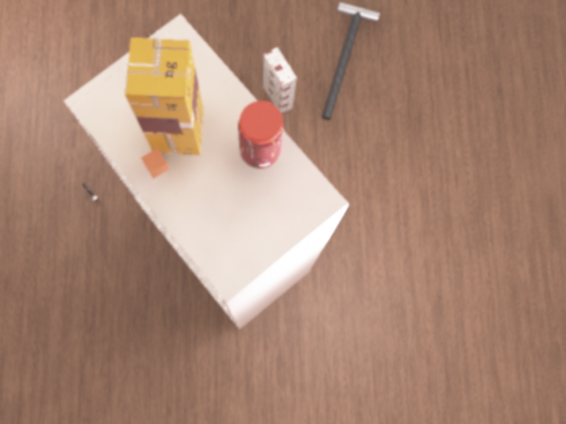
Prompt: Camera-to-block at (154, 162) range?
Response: 0.89 m.

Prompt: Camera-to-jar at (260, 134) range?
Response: 0.81 m.

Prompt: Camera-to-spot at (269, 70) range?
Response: 1.56 m.

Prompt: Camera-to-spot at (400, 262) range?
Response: 1.61 m.

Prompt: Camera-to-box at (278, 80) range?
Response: 1.53 m.

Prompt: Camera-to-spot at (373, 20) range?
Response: 1.75 m.

